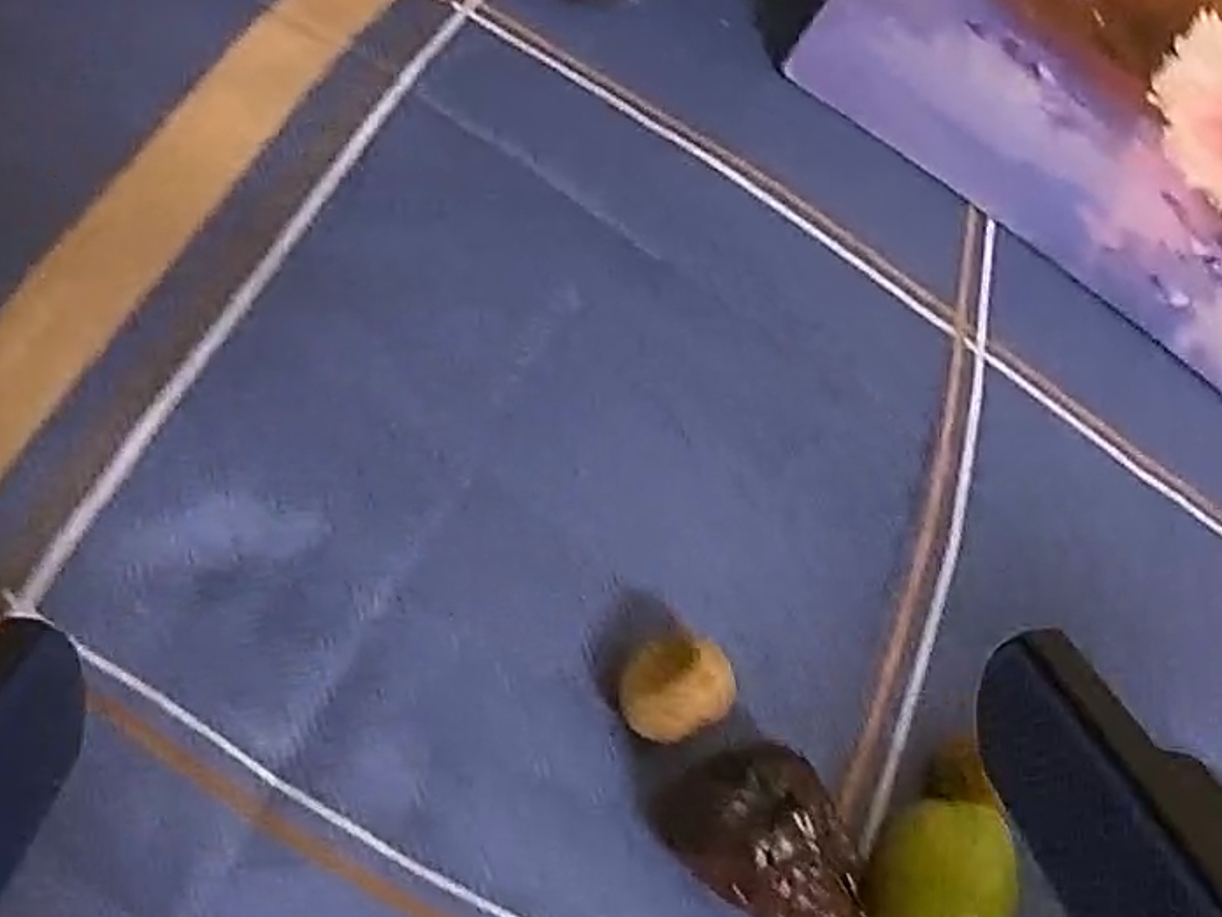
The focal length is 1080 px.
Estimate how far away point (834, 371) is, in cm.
30.4
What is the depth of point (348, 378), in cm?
24.9
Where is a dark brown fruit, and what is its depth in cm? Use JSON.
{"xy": [752, 823], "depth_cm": 20.1}
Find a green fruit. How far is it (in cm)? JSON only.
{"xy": [947, 870], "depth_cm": 20.5}
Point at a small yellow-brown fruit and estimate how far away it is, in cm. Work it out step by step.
Pixel: (675, 687)
Edges: (622, 712), (727, 659)
Apparent size = sqrt((727 - 622)^2 + (712 - 659)^2) = 118 px
Real size ≈ 2.6 cm
Distance = focal length * real size / apparent size = 1080 * 2.6 / 118 = 23.8 cm
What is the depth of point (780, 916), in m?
0.201
